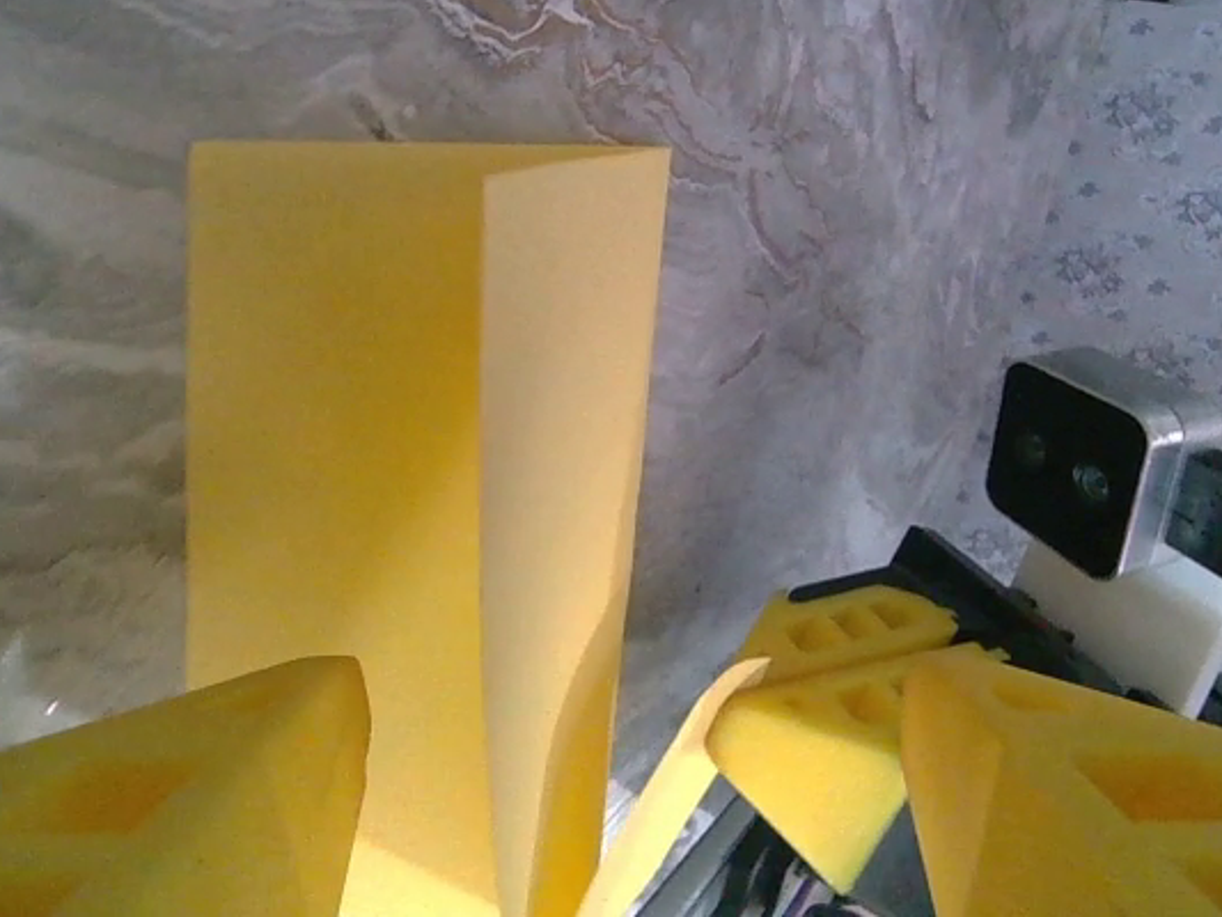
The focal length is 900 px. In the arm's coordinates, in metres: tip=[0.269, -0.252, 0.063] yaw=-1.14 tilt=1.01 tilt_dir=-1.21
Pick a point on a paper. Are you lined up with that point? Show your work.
Paper: pixel (420, 319)
Spot straight below the gripper: (310, 539)
Offset right in the picture ~ 0.003 m
Offset up in the picture ~ 0.036 m
Picture right, in the arm's axes = (cos(yaw), sin(yaw)) = (cos(-1.14), sin(-1.14)) = (0.418, -0.909)
Picture up, in the arm's axes = (-sin(yaw), cos(yaw)) = (0.909, 0.418)
Move = offset right * picture right + offset up * picture up = 0.003 * (0.418, -0.909) + 0.036 * (0.909, 0.418) = (0.034, 0.012) m
Goal = tip + move = (0.269, -0.252) + (0.034, 0.012) = (0.303, -0.240) m
Length of the move = sqrt(0.034**2 + 0.012**2) = 0.036 m
Lined up (within 0.02 m)? 0.036 >= 0.02, so no
